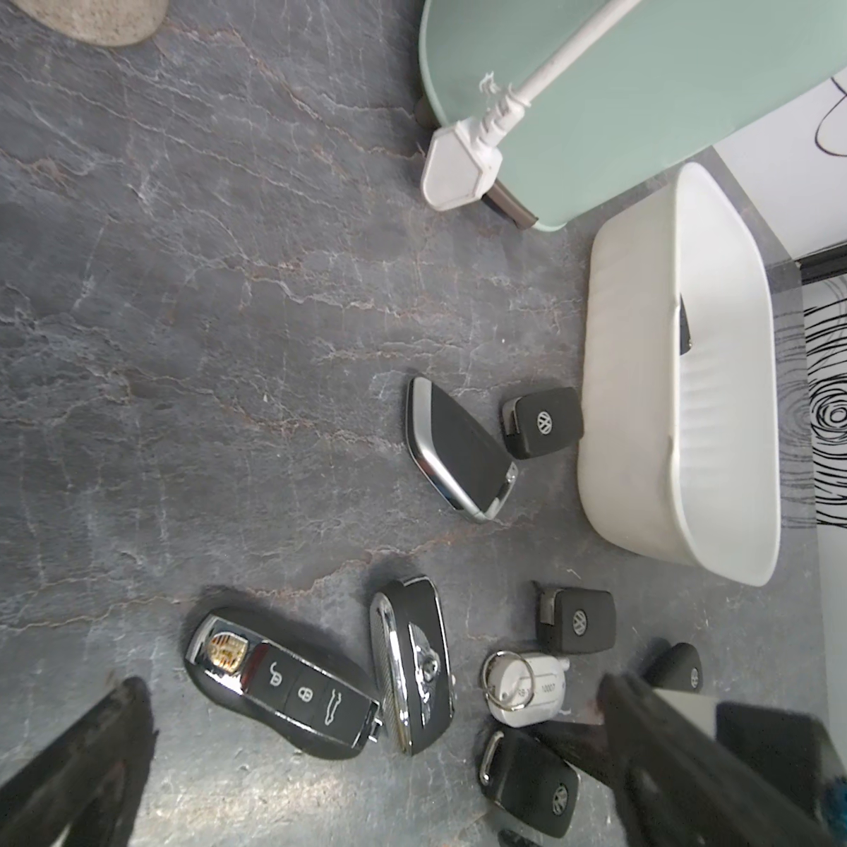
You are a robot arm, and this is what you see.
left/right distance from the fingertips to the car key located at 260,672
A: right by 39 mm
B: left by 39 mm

B

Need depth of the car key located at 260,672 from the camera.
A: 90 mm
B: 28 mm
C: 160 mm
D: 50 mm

C

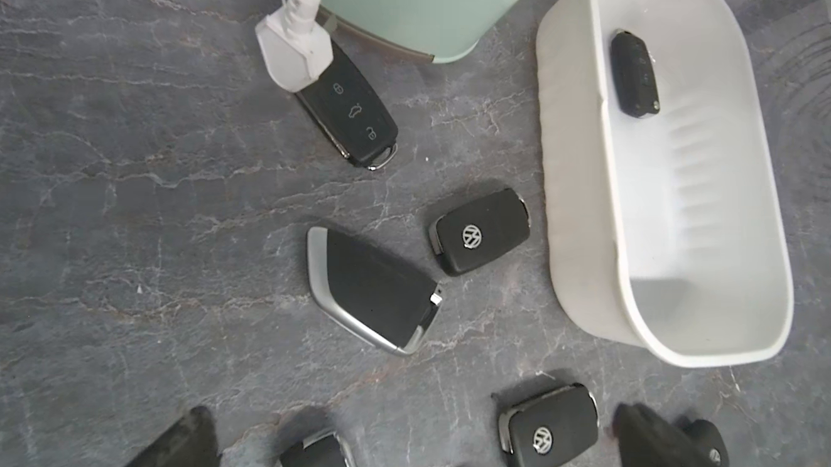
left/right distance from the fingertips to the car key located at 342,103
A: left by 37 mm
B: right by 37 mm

A

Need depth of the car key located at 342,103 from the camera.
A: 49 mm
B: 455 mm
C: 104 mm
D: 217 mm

D

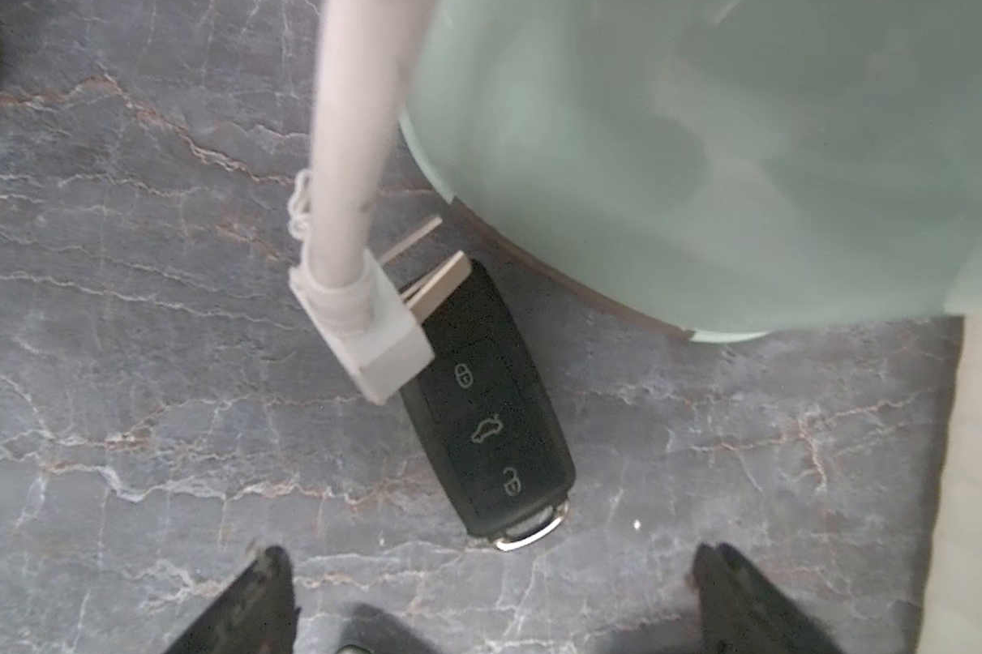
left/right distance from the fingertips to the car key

Left by 4 mm.

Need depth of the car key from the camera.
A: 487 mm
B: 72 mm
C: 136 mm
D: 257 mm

C

